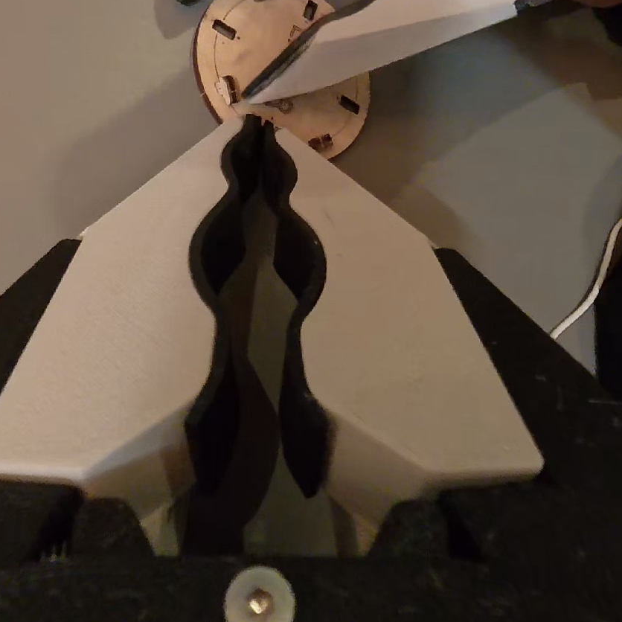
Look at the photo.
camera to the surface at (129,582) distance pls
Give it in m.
0.056
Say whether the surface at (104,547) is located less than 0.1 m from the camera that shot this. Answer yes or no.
yes
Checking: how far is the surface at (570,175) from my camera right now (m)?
0.214
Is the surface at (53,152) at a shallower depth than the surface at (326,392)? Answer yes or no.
no
